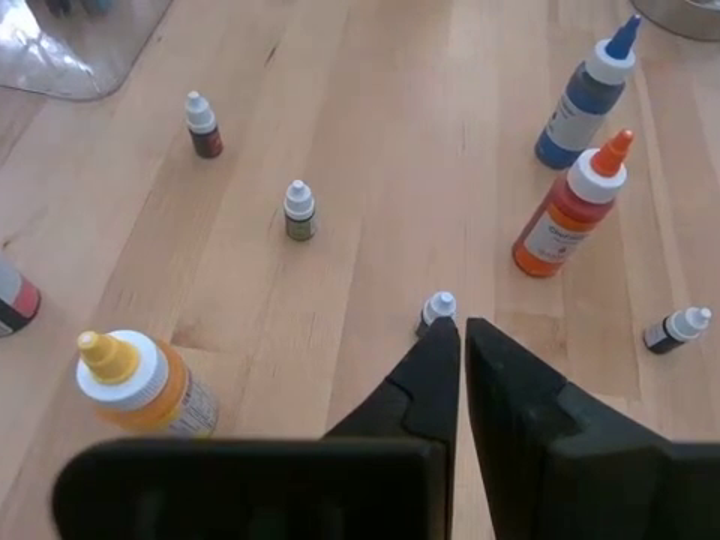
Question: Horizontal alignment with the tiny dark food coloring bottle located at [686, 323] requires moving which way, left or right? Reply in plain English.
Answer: Right for the tiny dark food coloring bottle located at [686, 323].

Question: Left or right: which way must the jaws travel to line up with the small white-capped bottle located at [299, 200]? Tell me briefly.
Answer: Easy: left.

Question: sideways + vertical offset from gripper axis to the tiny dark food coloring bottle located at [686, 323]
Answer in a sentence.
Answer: The sideways and vertical offset from the gripper's axis to the tiny dark food coloring bottle located at [686, 323] is 0.153m to the right and 0.075m down.

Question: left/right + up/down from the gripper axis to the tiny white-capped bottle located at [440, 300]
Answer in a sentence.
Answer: The in-plane displacement from the gripper axis to the tiny white-capped bottle located at [440, 300] amounts to 0.007m to the right and 0.054m down.

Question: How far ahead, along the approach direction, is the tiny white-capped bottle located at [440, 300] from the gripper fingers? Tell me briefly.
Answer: 0.145m from the fingertips.

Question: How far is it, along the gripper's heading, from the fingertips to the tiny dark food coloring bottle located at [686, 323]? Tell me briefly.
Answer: Roughly 0.160m.

